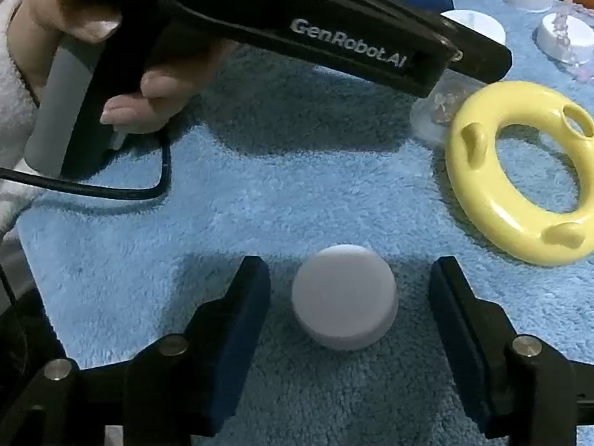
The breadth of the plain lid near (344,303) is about 30 mm.
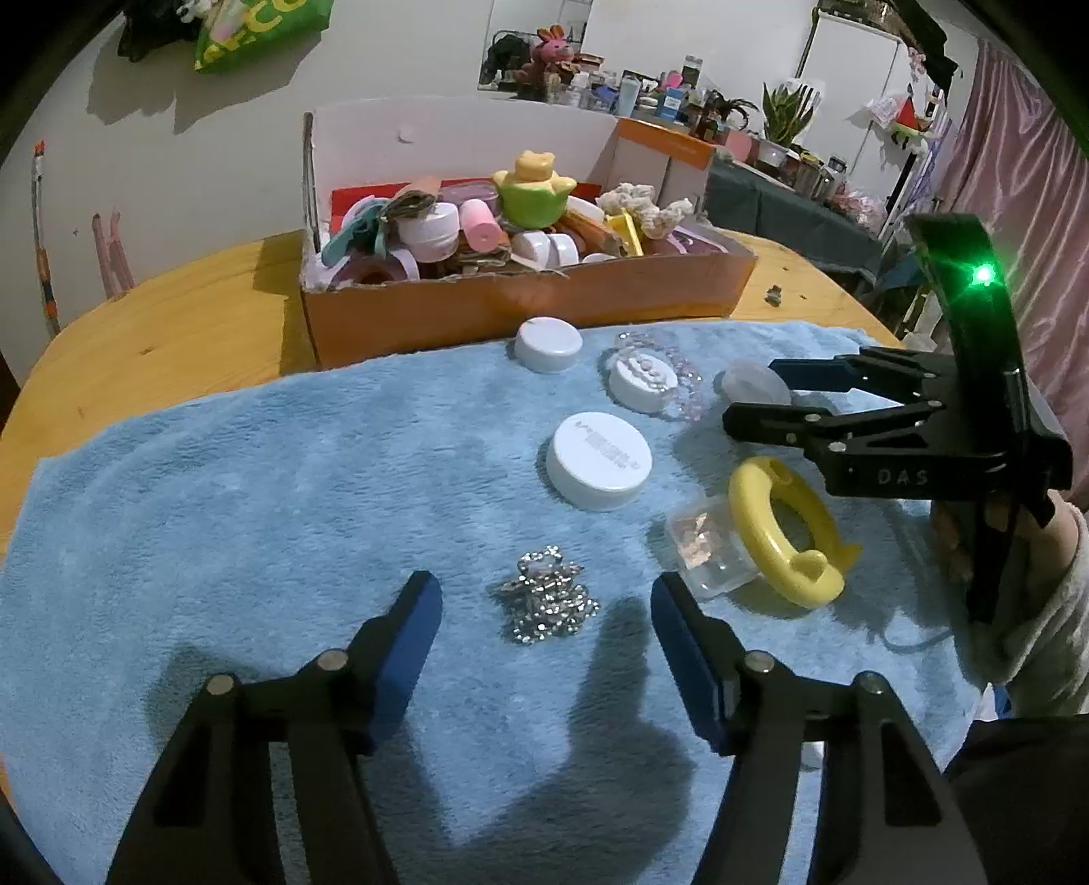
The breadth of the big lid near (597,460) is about 37 mm.
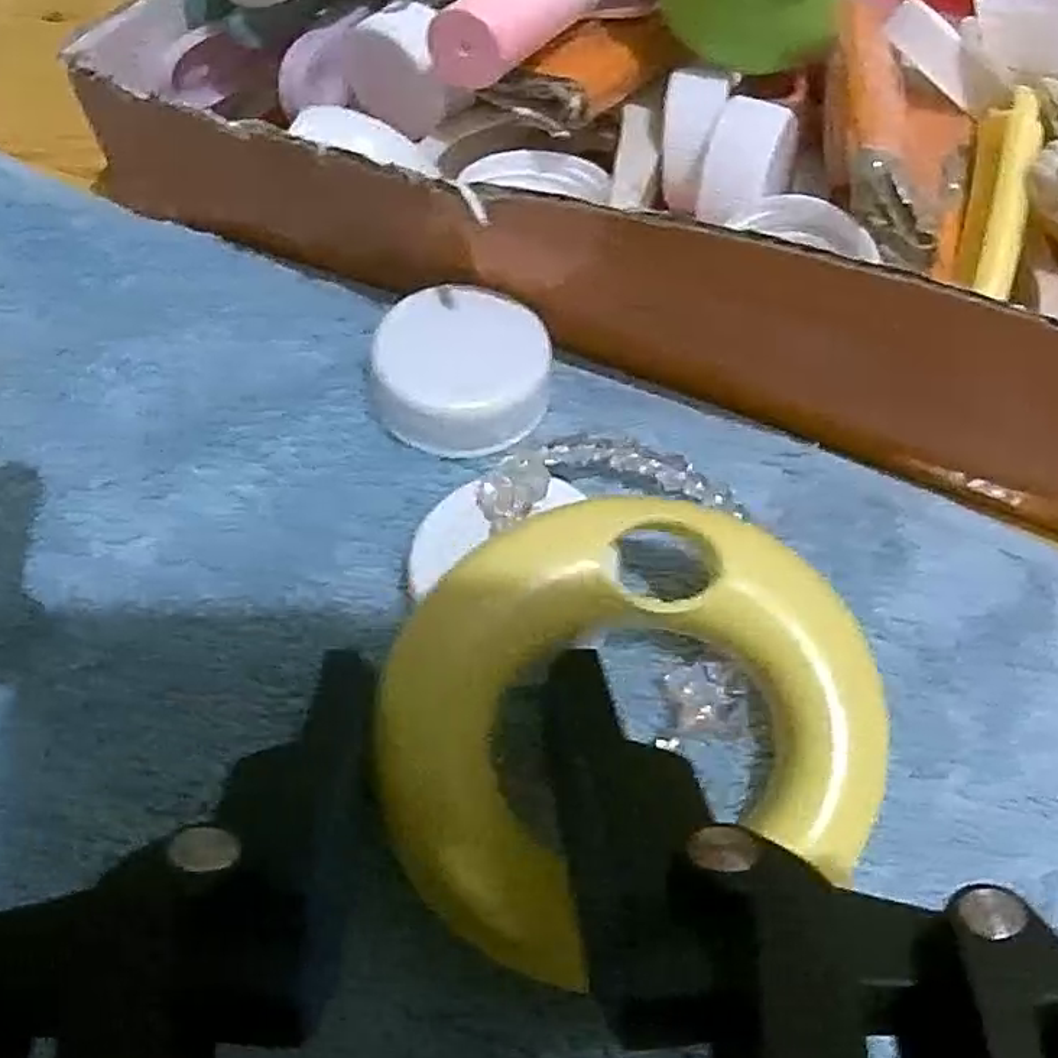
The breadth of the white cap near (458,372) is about 31 mm.
